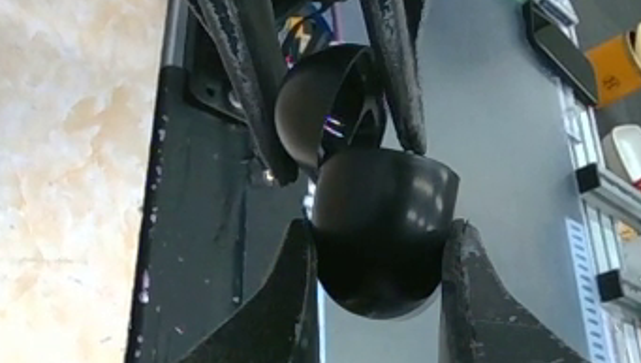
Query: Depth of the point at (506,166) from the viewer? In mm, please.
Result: 772 mm
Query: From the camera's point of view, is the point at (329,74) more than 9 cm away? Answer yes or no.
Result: yes
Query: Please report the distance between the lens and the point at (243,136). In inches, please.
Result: 20.8 in
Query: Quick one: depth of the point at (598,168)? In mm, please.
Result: 863 mm
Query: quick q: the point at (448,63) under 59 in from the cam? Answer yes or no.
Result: yes
